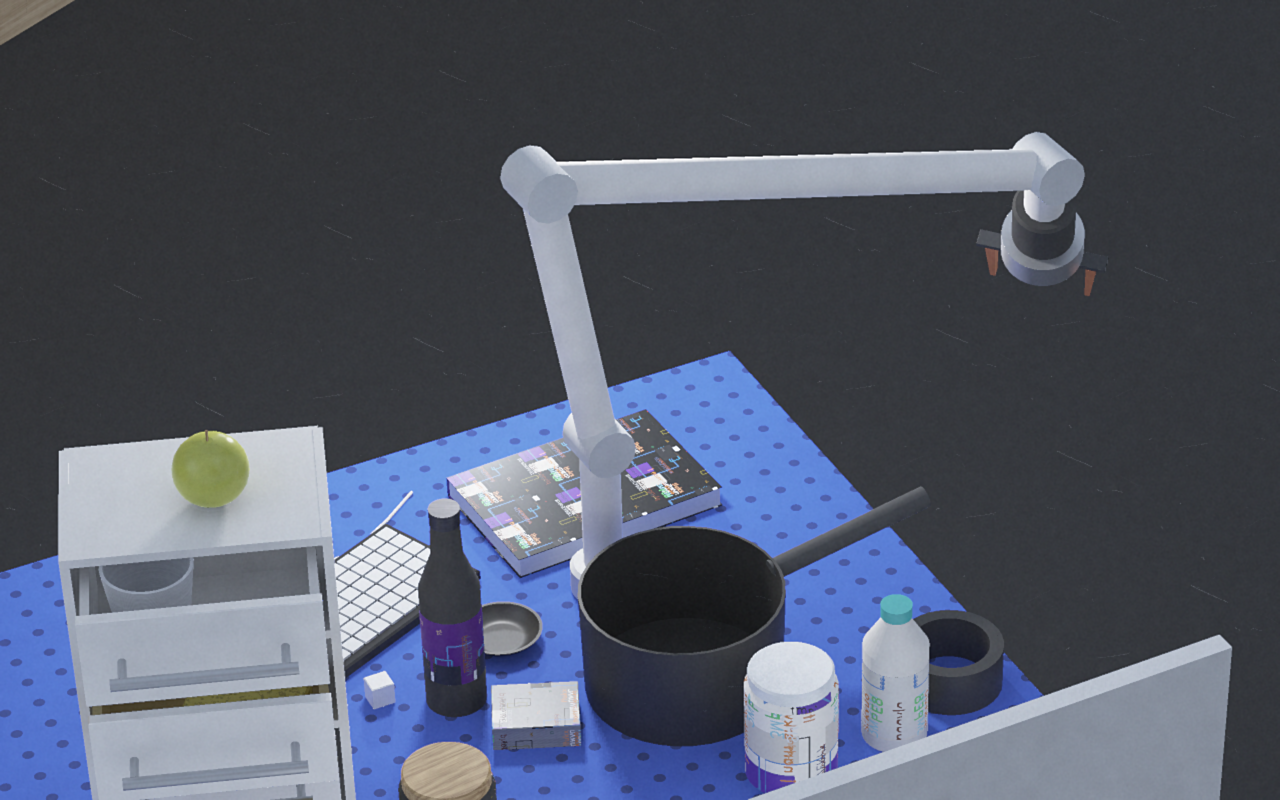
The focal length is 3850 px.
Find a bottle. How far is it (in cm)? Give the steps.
Location: (451, 619)
Edges: (419, 610), (481, 605)
Apparent size = sqrt((481 - 419)^2 + (610 - 605)^2) = 62 px
Actual size ≈ 6.0 cm
Depth = focal length * actual size / apparent size = 3850 * 6.0 / 62 = 372.6 cm
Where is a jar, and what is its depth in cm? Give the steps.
Location: (790, 715)
Edges: (744, 718), (837, 718)
Apparent size = 837 - 744 = 93 px
Actual size ≈ 8.6 cm
Depth = focal length * actual size / apparent size = 3850 * 8.6 / 93 = 356.0 cm
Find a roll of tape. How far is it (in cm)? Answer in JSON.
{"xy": [967, 645], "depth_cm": 376.8}
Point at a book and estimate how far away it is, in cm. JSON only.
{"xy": [548, 495], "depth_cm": 397.3}
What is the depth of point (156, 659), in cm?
324.2
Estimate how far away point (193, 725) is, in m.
3.277
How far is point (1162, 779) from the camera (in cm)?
342.7
